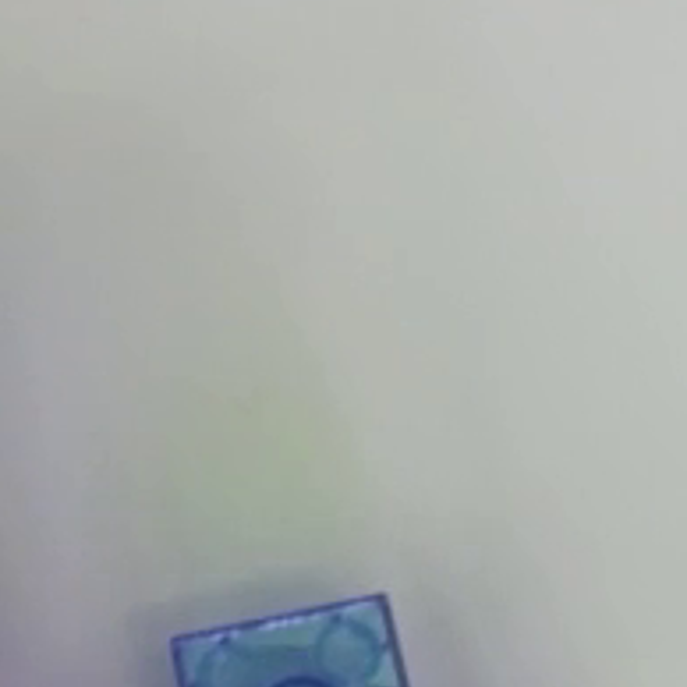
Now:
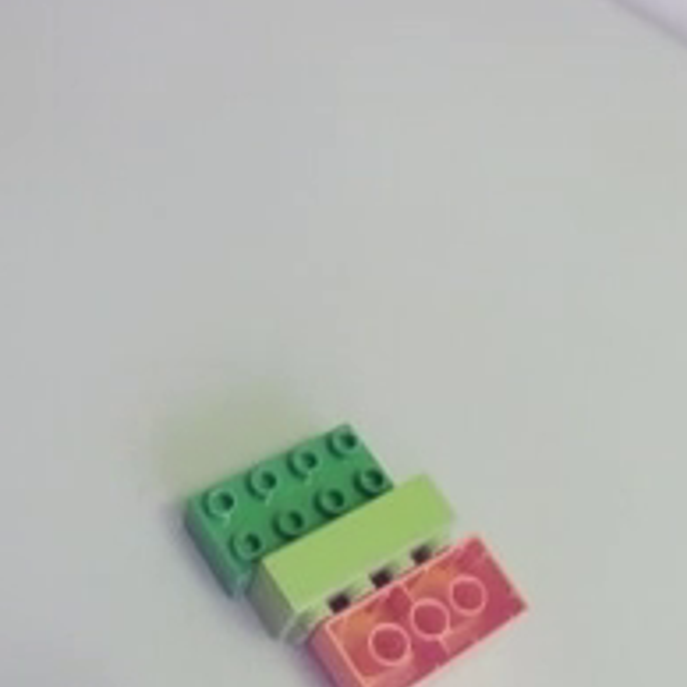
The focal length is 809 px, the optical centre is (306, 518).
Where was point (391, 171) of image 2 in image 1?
out of view
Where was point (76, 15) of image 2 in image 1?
out of view
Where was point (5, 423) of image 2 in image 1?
out of view
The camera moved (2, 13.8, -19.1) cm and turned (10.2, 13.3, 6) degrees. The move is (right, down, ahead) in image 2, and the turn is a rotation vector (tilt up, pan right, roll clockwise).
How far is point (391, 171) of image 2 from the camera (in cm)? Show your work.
Same point in image 1: out of view, so can't triangulate
Depth ≈ 36.6 cm
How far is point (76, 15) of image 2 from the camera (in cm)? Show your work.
Same point in image 1: out of view, so can't triangulate
Depth ≈ 38.3 cm
